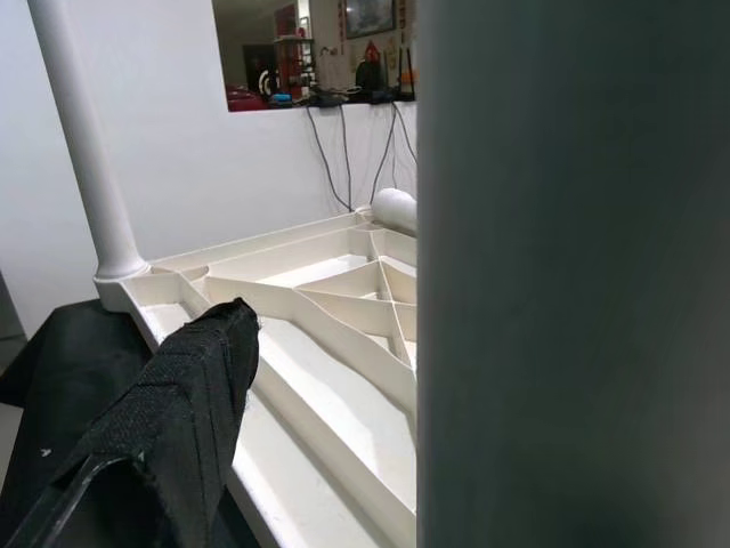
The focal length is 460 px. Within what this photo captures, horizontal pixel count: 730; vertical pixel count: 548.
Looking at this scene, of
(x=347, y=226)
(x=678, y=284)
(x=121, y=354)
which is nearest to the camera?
(x=678, y=284)

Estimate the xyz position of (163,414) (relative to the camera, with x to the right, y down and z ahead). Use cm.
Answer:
(-2.8, 2.1, 6.4)

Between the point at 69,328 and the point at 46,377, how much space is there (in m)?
0.082

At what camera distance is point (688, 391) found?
0.055 m

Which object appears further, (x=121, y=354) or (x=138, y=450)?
(x=121, y=354)

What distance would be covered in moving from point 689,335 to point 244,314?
0.078m

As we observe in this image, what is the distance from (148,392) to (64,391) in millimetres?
315

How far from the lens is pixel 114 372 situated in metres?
0.341

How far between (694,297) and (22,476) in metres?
0.313

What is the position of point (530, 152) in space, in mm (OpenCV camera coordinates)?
(20, -14, 57)

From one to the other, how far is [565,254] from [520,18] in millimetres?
28

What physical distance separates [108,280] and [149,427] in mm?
429

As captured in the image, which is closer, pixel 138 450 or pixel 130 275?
pixel 138 450

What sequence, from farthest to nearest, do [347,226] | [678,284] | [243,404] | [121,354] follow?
[347,226] > [121,354] > [243,404] > [678,284]

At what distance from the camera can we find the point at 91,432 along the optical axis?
6.2 centimetres

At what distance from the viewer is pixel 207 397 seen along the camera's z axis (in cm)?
7.4

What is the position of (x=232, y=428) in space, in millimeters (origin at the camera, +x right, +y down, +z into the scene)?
(-24, 29, 82)

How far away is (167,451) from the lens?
0.204 feet

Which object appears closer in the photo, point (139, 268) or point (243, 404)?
point (243, 404)

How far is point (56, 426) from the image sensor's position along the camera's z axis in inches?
11.08

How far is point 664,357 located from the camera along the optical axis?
5.4 centimetres

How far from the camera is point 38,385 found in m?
0.324

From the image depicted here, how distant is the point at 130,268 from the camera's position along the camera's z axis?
45.0cm
